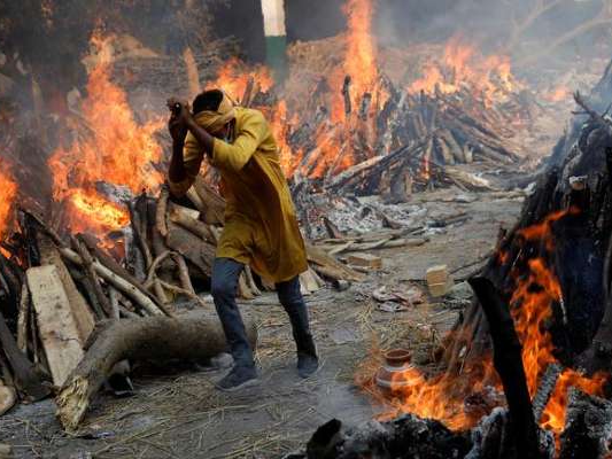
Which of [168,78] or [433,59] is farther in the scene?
[433,59]

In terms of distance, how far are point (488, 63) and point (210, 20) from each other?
13549 mm

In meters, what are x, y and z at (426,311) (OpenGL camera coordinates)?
(1.17, -0.80, -6.48)

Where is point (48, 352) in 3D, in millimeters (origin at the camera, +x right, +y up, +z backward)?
(-2033, -975, -5217)

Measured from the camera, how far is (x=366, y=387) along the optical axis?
4749 millimetres

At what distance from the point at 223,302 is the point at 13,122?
10433mm

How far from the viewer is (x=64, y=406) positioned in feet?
14.3

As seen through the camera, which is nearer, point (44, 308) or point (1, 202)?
point (44, 308)

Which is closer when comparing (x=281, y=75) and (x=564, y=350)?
(x=564, y=350)

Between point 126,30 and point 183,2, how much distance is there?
6.73 ft

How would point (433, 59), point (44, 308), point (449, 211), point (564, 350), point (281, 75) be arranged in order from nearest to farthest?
point (564, 350)
point (44, 308)
point (449, 211)
point (281, 75)
point (433, 59)

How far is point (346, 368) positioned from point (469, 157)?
36.6 feet

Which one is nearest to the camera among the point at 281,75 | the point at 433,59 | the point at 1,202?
the point at 1,202

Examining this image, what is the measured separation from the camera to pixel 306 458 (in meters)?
2.80

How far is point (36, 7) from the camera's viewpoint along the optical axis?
45.6 feet

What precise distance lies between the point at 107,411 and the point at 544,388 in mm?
3087

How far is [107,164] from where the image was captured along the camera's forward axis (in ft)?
37.7

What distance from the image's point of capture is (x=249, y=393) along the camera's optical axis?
4.88m

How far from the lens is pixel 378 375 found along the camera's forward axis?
15.1 feet

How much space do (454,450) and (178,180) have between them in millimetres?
3004

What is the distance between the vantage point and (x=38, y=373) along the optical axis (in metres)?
5.15

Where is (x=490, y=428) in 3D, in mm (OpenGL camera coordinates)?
(701, -755, -2528)

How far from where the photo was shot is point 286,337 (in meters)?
6.12
